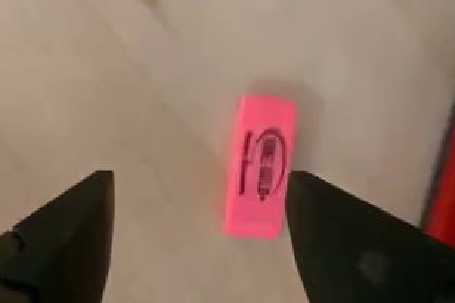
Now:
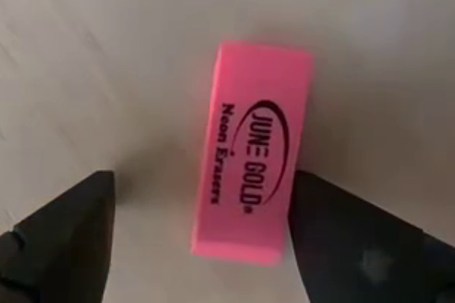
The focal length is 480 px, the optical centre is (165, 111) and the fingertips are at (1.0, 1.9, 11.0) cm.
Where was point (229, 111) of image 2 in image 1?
[250, 135]
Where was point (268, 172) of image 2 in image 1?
[273, 173]
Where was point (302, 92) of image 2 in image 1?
[291, 122]
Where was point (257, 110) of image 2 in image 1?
[266, 134]
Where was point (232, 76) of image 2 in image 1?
[251, 114]
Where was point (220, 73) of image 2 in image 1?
[244, 112]
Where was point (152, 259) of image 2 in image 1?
[198, 235]
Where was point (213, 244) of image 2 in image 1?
[240, 223]
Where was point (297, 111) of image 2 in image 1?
[290, 135]
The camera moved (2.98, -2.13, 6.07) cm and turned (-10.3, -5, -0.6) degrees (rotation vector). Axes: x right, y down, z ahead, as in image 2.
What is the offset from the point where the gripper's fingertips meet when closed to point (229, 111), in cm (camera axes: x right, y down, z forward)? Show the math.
In image 1: (250, 135)
Lens distortion: small
Without the rotation = (250, 135) rotated by (10.3, 5, 0.6) degrees = (295, 49)
Disparity in x = 295 - 229 = 66 px
Pixels from centre = 295 - 165 = 130 px
Depth = (focal length · move right - pixels from centre · move ahead) / disparity = (480 · 2.98 - 130 · 6.07) / 66 = (1430.4 - 789.1) / 66 = 641.3 / 66 = 9.7 cm
Right of the camera = (x - centre x) · depth / focal length = (229 - 165) · 9.7 / 480 = 1.3 cm
Down from the camera = (y - centre y) · depth / focal length = (111 - 111) · 9.7 / 480 = 0.0 cm
From the fingertips = (right, down, depth) - fingertips = (1.3, 0.0, 9.7) - (1.0, 1.9, 11.0) = (0.3, -1.9, -1.3) cm
Between the fingers? no
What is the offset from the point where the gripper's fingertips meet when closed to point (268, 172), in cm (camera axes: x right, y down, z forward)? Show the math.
In image 1: (273, 173)
Lens distortion: small
Without the rotation = (273, 173) rotated by (10.3, 5, 0.6) degrees = (317, 88)
Disparity in y = 88 - 172 = -84 px
Pixels from centre = 88 - 111 = -23 px
Depth = (focal length · move down - pixels from centre · move ahead) / disparity = (480 · (-2.13) - (-23) · 6.07) / (-84) = (-1022.4 - (-139.61)) / (-84) = -882.79 / (-84) = 10.5 cm
Right of the camera = (x - centre x) · depth / focal length = (268 - 165) · 10.5 / 480 = 2.3 cm
Down from the camera = (y - centre y) · depth / focal length = (172 - 111) · 10.5 / 480 = 1.3 cm
From the fingertips = (right, down, depth) - fingertips = (2.3, 1.3, 10.5) - (1.0, 1.9, 11.0) = (1.3, -0.6, -0.5) cm
Between the fingers? yes
